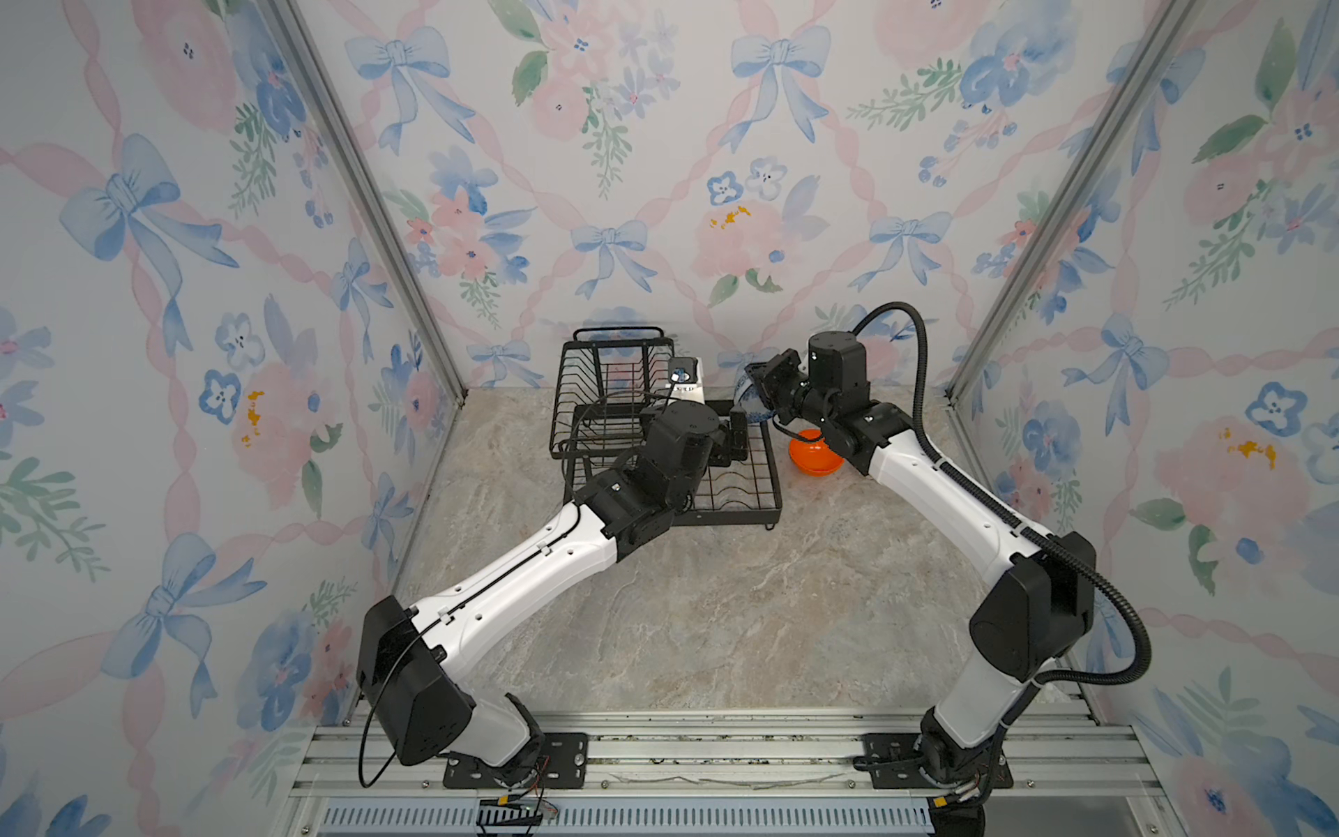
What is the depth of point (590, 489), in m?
0.526
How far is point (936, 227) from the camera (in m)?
0.949
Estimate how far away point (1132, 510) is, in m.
0.779
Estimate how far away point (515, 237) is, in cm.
97.1
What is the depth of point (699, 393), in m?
0.624
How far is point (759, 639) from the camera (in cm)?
87.0
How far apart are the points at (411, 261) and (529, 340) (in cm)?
26.4
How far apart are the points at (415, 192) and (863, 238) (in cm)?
80.4
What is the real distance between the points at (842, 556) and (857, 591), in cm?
6.7
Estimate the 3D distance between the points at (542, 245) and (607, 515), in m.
0.670
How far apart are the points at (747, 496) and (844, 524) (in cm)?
19.1
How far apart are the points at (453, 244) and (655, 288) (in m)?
0.387
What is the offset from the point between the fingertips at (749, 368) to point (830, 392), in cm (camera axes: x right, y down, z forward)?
7.0, 5.8, -20.2
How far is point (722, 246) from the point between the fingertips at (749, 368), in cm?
30.3
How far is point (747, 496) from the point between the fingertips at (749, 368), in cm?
30.6
